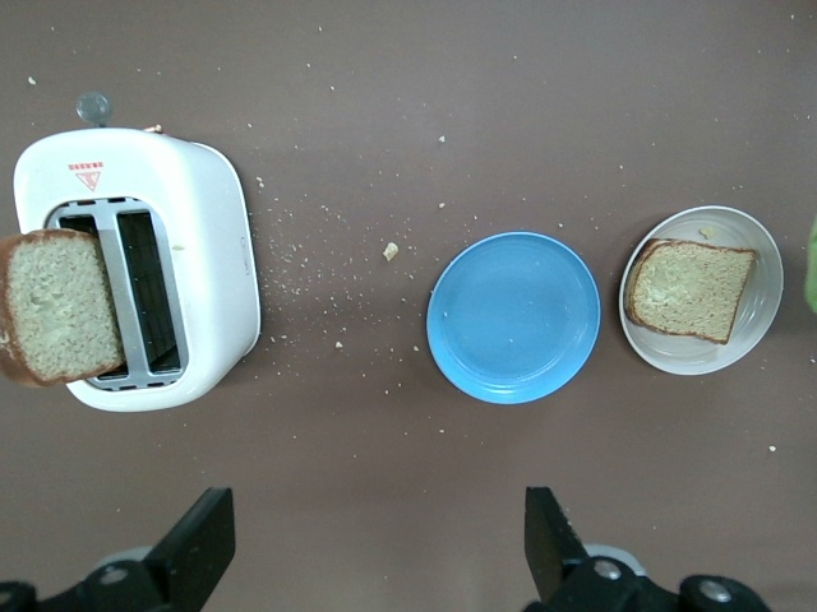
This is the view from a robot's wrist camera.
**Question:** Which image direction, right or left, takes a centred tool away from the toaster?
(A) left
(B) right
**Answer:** (B)

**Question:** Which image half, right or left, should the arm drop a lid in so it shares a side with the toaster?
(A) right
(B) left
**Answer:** (B)

